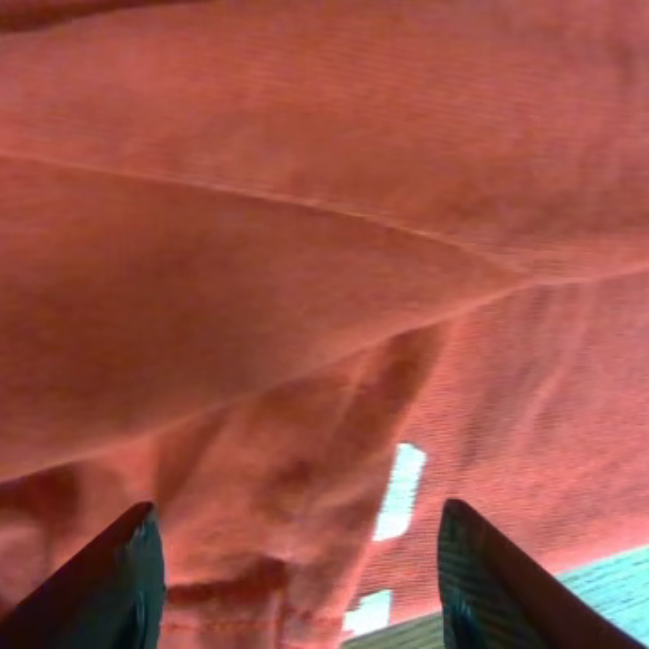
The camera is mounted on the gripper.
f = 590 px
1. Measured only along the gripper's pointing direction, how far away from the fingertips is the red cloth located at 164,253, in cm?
2.2 cm
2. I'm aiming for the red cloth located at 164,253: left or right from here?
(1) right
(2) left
2
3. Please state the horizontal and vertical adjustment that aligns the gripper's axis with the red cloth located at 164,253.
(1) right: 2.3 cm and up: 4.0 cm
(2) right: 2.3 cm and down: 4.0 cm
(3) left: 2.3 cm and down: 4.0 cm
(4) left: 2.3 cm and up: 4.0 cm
4
